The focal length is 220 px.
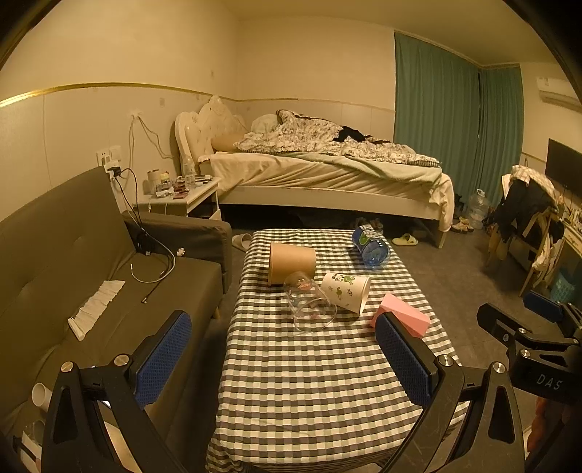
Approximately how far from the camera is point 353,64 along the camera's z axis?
80.53 inches

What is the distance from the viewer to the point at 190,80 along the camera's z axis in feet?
4.43

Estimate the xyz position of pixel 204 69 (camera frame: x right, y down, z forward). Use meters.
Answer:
(-0.734, -1.695, 1.507)

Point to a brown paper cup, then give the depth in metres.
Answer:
(291, 263), 0.416 metres

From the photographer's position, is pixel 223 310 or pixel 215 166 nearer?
pixel 223 310

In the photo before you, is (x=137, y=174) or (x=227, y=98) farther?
(x=227, y=98)

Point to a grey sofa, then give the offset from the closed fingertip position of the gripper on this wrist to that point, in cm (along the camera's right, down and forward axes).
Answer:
(91, 262), offset (-76.0, 1.9, 51.9)

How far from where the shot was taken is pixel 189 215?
1167 millimetres

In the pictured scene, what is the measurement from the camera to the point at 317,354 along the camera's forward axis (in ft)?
1.05

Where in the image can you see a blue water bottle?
(370, 247)

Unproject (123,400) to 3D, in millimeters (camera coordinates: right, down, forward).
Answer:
(-49, 47, 44)

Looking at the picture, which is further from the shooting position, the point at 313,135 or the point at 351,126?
the point at 351,126

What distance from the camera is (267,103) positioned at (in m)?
2.47

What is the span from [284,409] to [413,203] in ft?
5.30

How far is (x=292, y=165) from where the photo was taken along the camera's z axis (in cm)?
143.8

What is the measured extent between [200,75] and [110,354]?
7.059ft

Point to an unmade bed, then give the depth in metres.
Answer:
[327,171], 1.426 metres

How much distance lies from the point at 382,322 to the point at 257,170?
1513 mm

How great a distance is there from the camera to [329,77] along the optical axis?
86.40 inches

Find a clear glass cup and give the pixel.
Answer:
(309,306)

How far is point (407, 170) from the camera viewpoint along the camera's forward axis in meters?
1.32

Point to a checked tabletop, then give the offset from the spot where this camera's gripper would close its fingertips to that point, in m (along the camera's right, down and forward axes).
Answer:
[327, 371], offset (0.066, 0.146, 0.161)

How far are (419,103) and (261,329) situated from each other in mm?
3398
